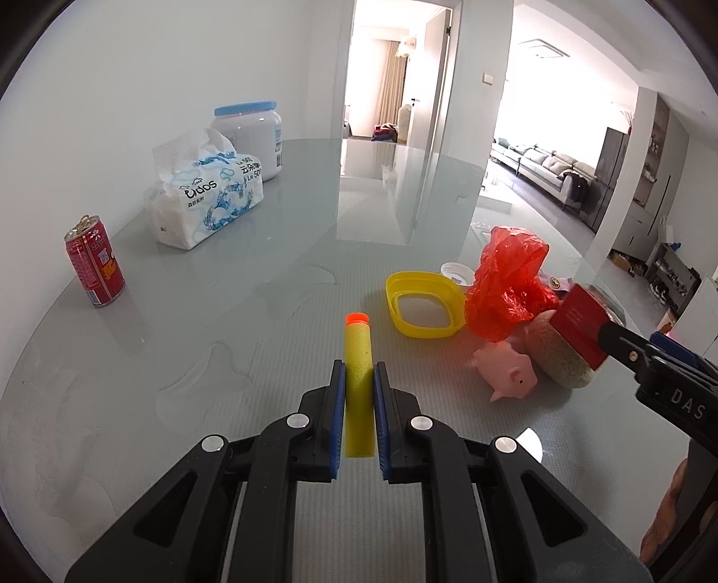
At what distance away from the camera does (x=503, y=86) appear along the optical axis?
1.445m

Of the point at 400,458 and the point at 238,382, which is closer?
the point at 400,458

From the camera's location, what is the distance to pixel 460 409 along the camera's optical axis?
17.4 centimetres

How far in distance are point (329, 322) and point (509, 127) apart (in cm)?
709.2

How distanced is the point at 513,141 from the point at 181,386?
722.0cm

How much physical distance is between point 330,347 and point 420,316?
0.279ft

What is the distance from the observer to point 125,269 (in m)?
0.250

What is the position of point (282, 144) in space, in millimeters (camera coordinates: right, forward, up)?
(-253, 786, 516)

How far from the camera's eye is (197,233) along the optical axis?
28.5 centimetres

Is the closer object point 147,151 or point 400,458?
point 400,458

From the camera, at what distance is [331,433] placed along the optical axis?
0.244 ft

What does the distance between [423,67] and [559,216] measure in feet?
8.985

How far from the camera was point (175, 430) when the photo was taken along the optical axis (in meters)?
0.137

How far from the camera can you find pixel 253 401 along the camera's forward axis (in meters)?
0.165

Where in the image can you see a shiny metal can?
(95, 265)

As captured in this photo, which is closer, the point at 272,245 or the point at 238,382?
the point at 238,382

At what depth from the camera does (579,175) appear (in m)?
3.015

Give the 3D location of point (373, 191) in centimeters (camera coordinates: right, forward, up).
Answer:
(2.6, 47.0, 19.5)
